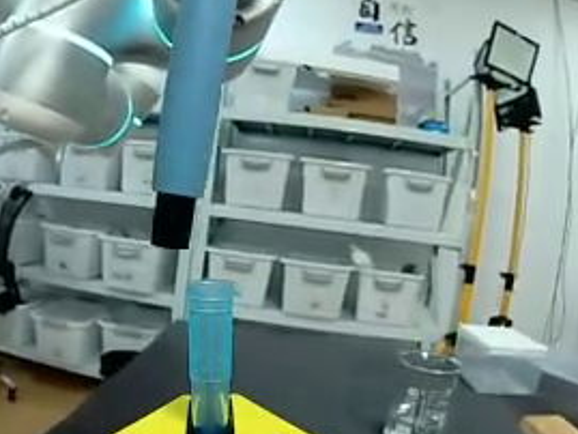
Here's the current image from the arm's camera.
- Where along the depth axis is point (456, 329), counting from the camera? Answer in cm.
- 179.5 centimetres
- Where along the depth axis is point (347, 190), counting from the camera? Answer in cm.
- 187.1 centimetres
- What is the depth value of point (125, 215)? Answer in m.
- 2.252 metres
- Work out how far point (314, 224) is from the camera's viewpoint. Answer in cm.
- 186.7 centimetres
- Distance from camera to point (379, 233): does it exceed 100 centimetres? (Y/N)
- Y
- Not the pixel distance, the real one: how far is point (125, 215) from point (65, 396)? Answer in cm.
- 97.5 centimetres
